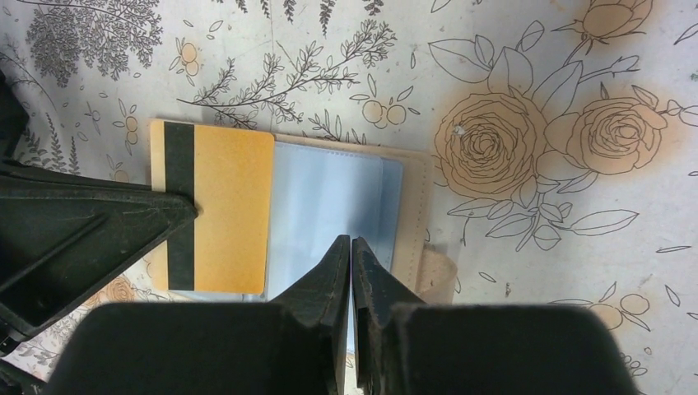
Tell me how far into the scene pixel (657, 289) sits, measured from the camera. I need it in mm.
~123 mm
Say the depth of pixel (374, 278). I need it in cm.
~9.7 cm
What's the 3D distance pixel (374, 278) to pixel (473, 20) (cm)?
~10.1 cm
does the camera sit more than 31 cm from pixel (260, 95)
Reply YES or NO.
NO
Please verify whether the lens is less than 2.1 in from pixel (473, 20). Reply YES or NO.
NO
